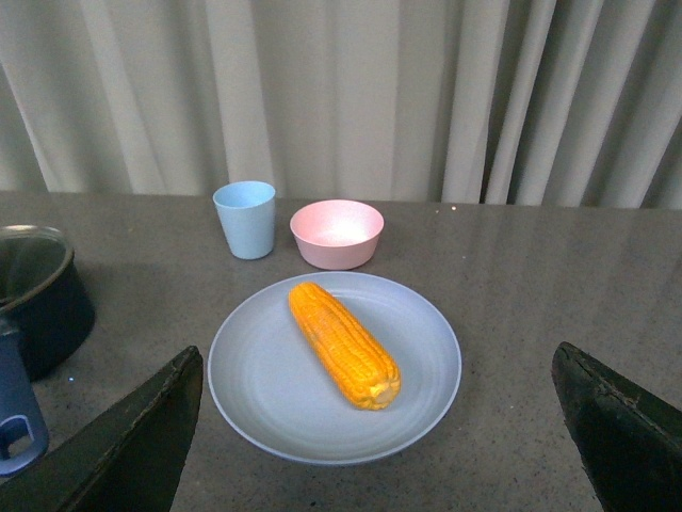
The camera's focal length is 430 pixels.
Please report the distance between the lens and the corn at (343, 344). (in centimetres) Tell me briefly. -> The z-distance from the camera to the corn at (343, 344) is 36.1 cm.
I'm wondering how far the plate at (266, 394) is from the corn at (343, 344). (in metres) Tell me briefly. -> distance from the corn at (343, 344) to the plate at (266, 394) is roughly 0.083 m
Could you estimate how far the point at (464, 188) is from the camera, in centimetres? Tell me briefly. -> The range from the camera to the point at (464, 188) is 68.0 cm.
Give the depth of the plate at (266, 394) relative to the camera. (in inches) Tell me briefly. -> The plate at (266, 394) appears at a camera distance of 14.7 in.
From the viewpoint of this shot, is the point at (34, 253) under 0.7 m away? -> yes
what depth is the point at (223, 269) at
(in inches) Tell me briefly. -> From the lens, the point at (223, 269) is about 21.5 in away.
